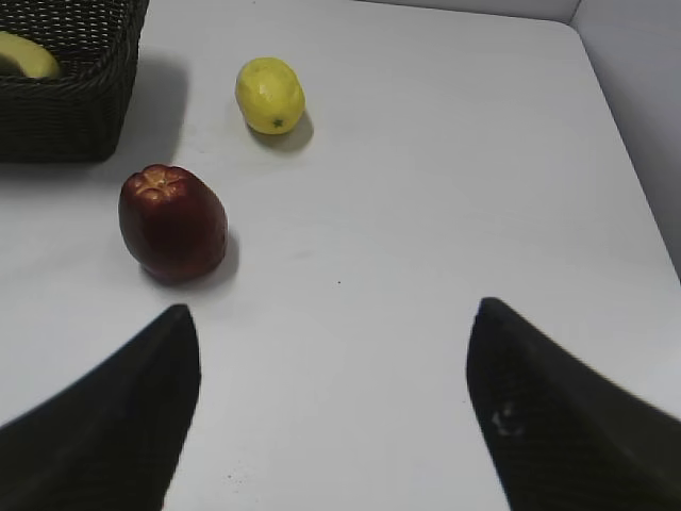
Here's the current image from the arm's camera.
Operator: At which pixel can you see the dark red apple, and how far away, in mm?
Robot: (x=172, y=223), 340 mm
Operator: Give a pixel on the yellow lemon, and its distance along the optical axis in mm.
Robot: (x=271, y=95), 438 mm
